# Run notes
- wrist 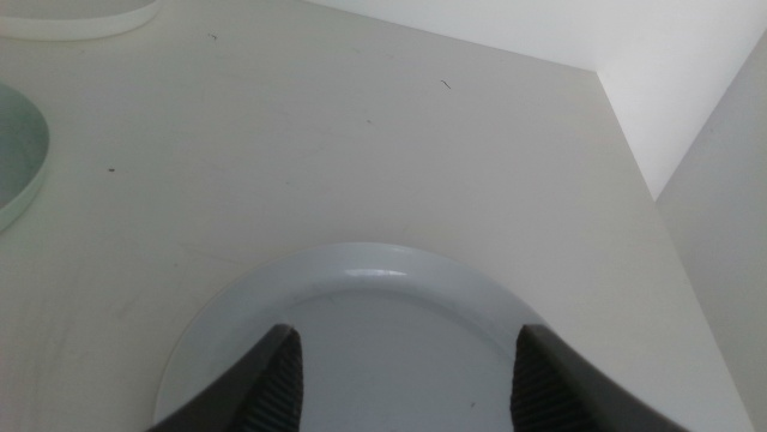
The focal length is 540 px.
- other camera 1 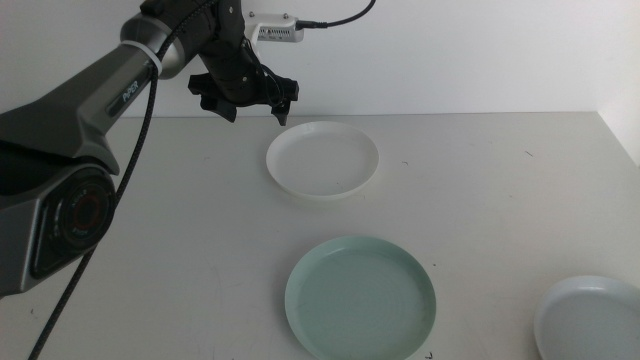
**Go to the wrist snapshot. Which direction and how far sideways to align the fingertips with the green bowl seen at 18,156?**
left by 8.7 inches

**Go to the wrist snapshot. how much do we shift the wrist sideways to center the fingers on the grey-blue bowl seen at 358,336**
left by 0.8 inches

